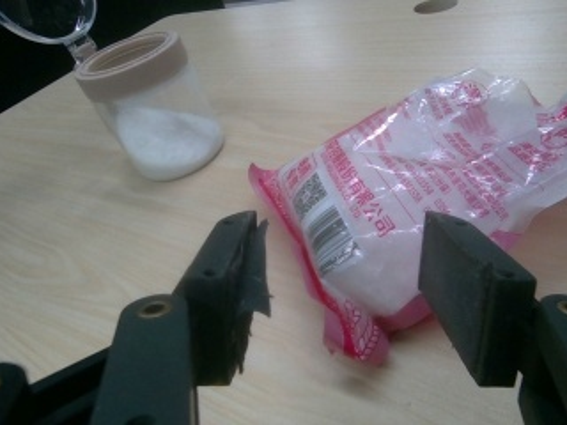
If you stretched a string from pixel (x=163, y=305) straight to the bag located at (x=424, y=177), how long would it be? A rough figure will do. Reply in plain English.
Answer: Measured in 3D, the distance from pixel (x=163, y=305) to the bag located at (x=424, y=177) is 0.12m.
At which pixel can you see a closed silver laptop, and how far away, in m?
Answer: This image doesn't seem to have a closed silver laptop in it.
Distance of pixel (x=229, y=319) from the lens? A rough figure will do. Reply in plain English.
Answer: The depth of pixel (x=229, y=319) is 0.07m.
